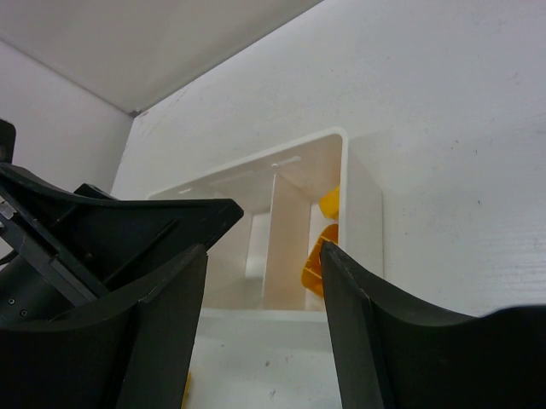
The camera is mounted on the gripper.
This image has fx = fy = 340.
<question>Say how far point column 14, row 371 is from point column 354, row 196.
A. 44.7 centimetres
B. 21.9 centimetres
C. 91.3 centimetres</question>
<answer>B. 21.9 centimetres</answer>
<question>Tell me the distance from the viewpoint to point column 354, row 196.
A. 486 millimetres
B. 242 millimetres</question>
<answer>B. 242 millimetres</answer>
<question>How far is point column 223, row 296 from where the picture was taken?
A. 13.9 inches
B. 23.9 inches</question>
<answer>A. 13.9 inches</answer>
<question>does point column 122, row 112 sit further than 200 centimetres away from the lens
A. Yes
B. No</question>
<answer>B. No</answer>
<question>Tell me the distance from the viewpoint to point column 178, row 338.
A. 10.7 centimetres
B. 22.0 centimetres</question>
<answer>A. 10.7 centimetres</answer>
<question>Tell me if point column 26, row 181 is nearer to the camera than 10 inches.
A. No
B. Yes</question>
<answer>B. Yes</answer>
